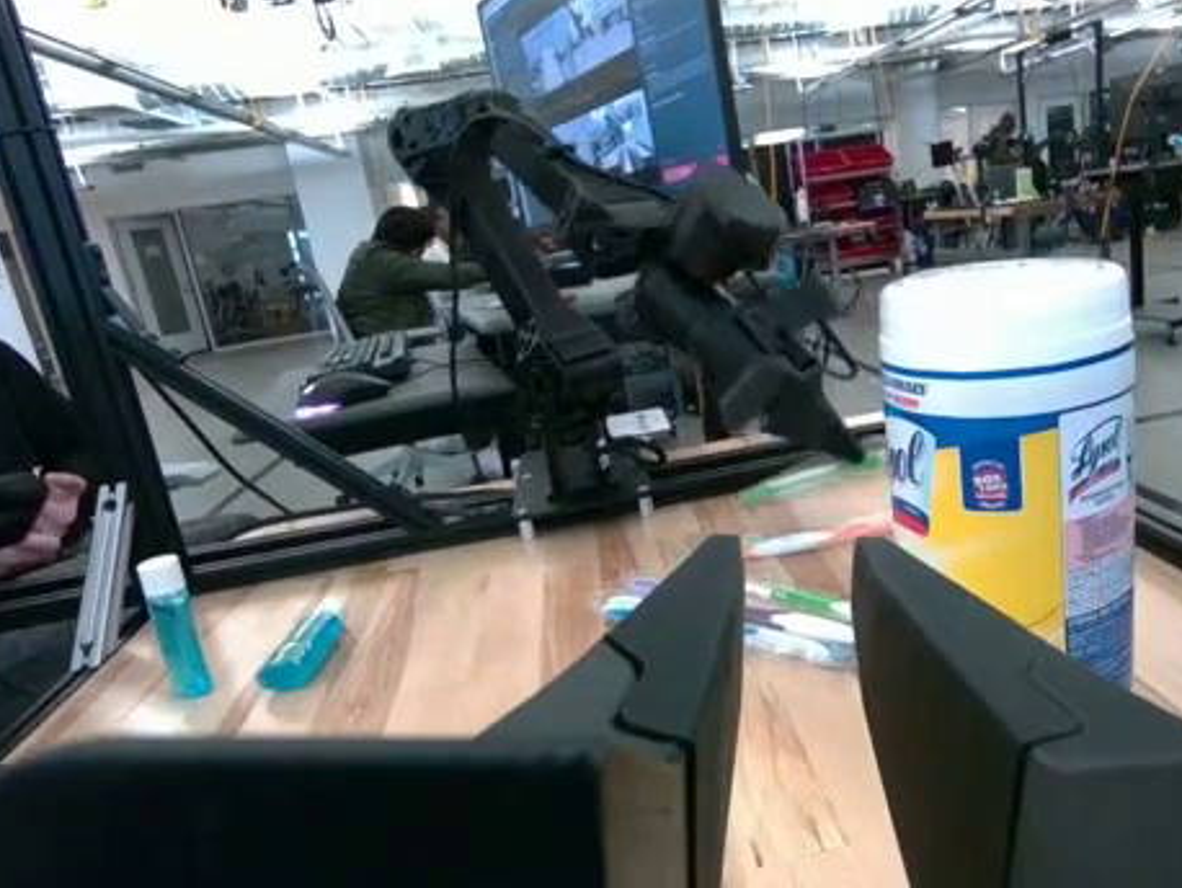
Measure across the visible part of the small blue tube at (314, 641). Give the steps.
Real span ≈ 7.5 cm
Opposite edges: (272, 691), (343, 609)
Span in pixels = √((343 − 272)² + (691 − 609)²) = 108 px
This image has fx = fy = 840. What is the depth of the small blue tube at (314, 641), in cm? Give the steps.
Distance = focal length × real span ÷ span in pixels = 840 × 7.5 ÷ 108 = 58.3 cm
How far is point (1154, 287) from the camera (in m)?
5.385
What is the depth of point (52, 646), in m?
0.703
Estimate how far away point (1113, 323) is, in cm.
34.3
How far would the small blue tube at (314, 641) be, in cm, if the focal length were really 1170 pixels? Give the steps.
Distance = focal length × real span ÷ span in pixels = 1170 × 7.5 ÷ 108 = 81.2 cm
